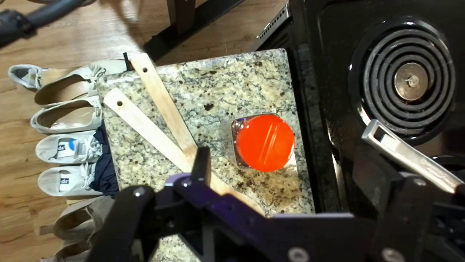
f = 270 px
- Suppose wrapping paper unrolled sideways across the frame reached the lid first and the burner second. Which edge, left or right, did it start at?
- Left
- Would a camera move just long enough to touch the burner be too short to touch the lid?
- No
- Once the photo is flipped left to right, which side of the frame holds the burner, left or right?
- Left
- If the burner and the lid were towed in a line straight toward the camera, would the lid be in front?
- Yes
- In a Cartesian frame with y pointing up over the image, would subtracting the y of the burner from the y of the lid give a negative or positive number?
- Negative
